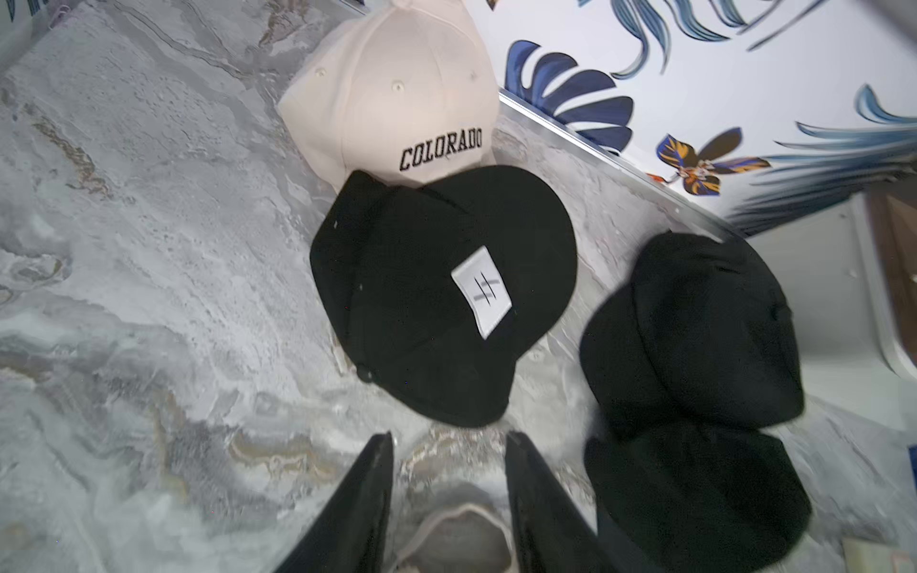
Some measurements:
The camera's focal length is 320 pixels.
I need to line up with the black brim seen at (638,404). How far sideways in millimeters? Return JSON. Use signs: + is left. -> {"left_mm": -187}
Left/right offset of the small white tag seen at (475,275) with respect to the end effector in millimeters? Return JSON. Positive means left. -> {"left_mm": -17}
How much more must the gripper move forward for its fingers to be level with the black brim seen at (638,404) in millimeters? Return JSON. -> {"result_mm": 168}
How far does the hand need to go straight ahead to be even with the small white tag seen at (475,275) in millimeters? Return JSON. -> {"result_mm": 142}
